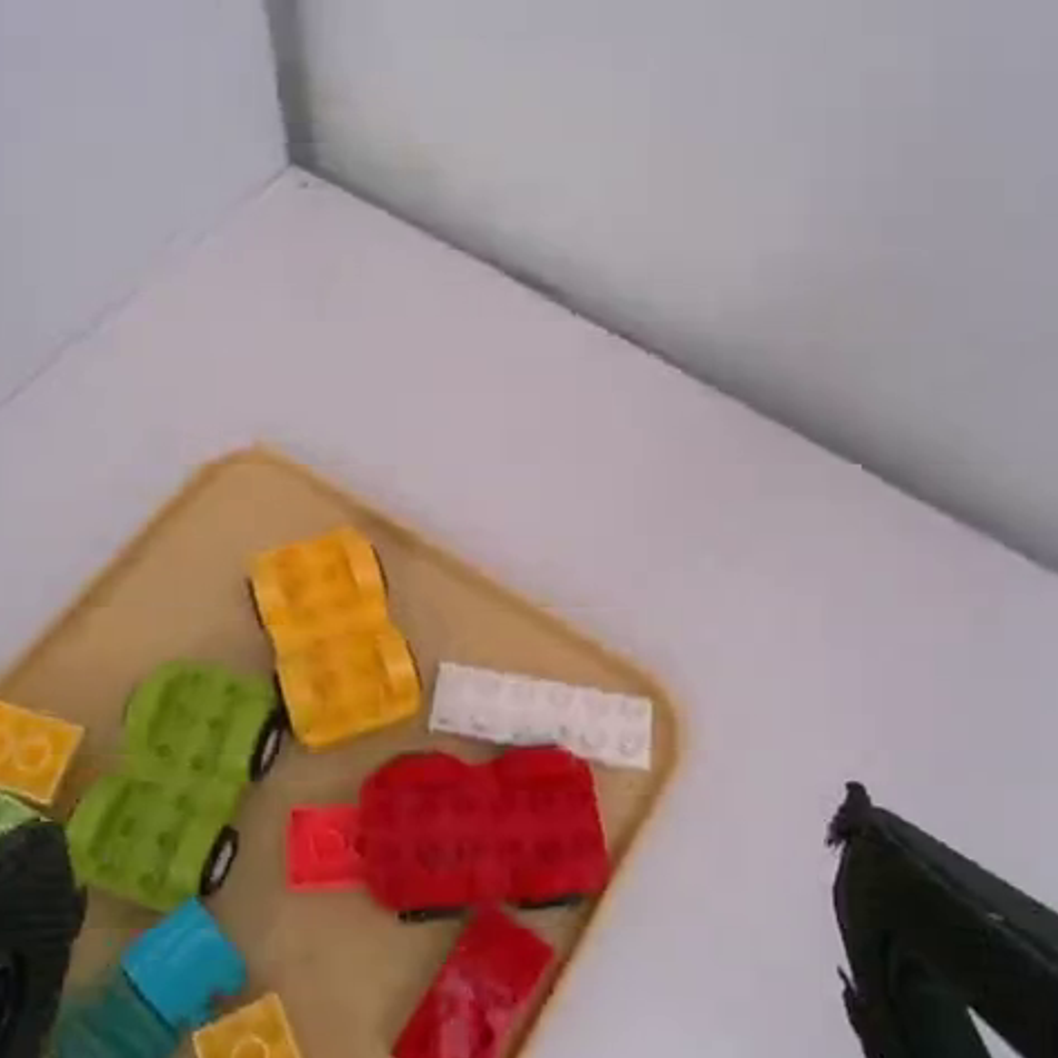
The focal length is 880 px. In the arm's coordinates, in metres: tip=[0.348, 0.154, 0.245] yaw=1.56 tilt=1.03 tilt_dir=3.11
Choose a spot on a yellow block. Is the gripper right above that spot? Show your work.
Yellow block: at (10, 746)
Spot straight below the gripper: (427, 1026)
Offset right in the picture ≈ -0.171 m
Offset up in the picture ≈ 0.098 m
Picture right, in the arm's axes = (cos(yaw), sin(yaw)) = (cos(1.56), sin(1.56)) = (0.011, 1.000)
Picture up, in the arm's axes = (-sin(yaw), cos(yaw)) = (-1.000, 0.011)
Move = offset right × picture right + offset up × picture up = -0.171 × (0.011, 1.000) + 0.098 × (-1.000, 0.011) = (-0.100, -0.170) m
New position = tip + move = (0.348, 0.154) + (-0.100, -0.170) = (0.248, -0.016) m
Distance to move = √((-0.100)² + (-0.170)²) = 0.197 m
Lined up (within 0.02 m)? 0.197 ≥ 0.02, so no
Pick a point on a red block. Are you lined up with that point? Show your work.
Red block: at (474, 989)
Spot straight below the gripper: (427, 1026)
Offset right in the picture ≈ 0.017 m
Offset up in the picture ≈ 0.012 m
Picture right, in the arm's axes = (cos(yaw), sin(yaw)) = (cos(1.56), sin(1.56)) = (0.011, 1.000)
Picture up, in the arm's axes = (-sin(yaw), cos(yaw)) = (-1.000, 0.011)
Move = offset right × picture right + offset up × picture up = 0.017 × (0.011, 1.000) + 0.012 × (-1.000, 0.011) = (-0.012, 0.017) m
New position = tip + move = (0.348, 0.154) + (-0.012, 0.017) = (0.336, 0.171) m
Distance to move = √((-0.012)² + 0.017²) = 0.021 m
Lined up (within 0.02 m)? 0.021 ≥ 0.02, so no
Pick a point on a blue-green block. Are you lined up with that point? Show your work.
Blue-green block: at (184, 963)
Spot straight below the gripper: (427, 1026)
Offset right in the picture ≈ -0.088 m
Offset up in the picture ≈ 0.019 m
Picture right, in the arm's axes = (cos(yaw), sin(yaw)) = (cos(1.56), sin(1.56)) = (0.011, 1.000)
Picture up, in the arm's axes = (-sin(yaw), cos(yaw)) = (-1.000, 0.011)
Move = offset right × picture right + offset up × picture up = -0.088 × (0.011, 1.000) + 0.019 × (-1.000, 0.011) = (-0.020, -0.088) m
New position = tip + move = (0.348, 0.154) + (-0.020, -0.088) = (0.328, 0.066) m
Distance to move = √((-0.020)² + (-0.088)²) = 0.090 m
Lined up (within 0.02 m)? 0.090 ≥ 0.02, so no
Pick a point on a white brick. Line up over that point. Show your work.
White brick: at (543, 715)
Spot straight below the gripper: (427, 1026)
Offset right in the picture ≈ 0.049 m
Offset up in the picture ≈ 0.122 m
Picture right, in the arm's axes = (cos(yaw), sin(yaw)) = (cos(1.56), sin(1.56)) = (0.011, 1.000)
Picture up, in the arm's axes = (-sin(yaw), cos(yaw)) = (-1.000, 0.011)
Move = offset right × picture right + offset up × picture up = 0.049 × (0.011, 1.000) + 0.122 × (-1.000, 0.011) = (-0.121, 0.050) m
New position = tip + move = (0.348, 0.154) + (-0.121, 0.050) = (0.227, 0.204) m
Distance to move = √((-0.121)² + 0.050²) = 0.131 m
Lined up to begin with (within 0.02 m)? 0.131 ≥ 0.02, so no
